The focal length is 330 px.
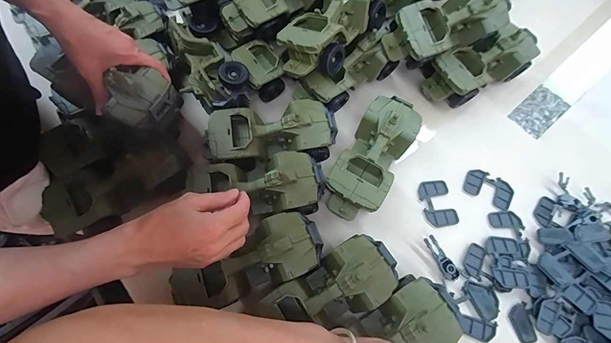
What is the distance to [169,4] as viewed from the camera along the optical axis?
49.0 cm

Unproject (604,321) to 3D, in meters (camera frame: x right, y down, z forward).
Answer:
(0.369, 0.186, 0.441)

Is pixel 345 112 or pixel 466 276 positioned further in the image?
pixel 345 112

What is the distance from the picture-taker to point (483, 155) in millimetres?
539

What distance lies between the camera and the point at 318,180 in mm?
439

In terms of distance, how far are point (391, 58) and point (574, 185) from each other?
0.332m

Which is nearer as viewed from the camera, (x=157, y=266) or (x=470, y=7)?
(x=157, y=266)

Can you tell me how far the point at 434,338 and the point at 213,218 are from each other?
279 mm

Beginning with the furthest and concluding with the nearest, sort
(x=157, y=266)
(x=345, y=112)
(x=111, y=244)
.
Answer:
(x=345, y=112) → (x=157, y=266) → (x=111, y=244)

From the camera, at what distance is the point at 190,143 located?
0.504 metres

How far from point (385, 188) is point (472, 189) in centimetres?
17.0

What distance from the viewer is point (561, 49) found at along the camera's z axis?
642mm

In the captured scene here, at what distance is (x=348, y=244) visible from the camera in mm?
410

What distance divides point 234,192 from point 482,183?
0.387 m

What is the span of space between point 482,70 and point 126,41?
50.3 centimetres

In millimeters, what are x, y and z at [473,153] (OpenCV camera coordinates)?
(267, -29, 542)

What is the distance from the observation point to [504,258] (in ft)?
1.567

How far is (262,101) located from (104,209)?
0.298 m

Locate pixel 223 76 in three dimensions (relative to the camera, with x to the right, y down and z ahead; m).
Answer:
(-0.120, -0.138, 0.458)

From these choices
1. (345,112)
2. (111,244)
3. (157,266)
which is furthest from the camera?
(345,112)

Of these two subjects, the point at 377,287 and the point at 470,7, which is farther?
the point at 470,7

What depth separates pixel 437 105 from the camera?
22.48 inches

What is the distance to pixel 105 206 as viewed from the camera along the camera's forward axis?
40.8 cm
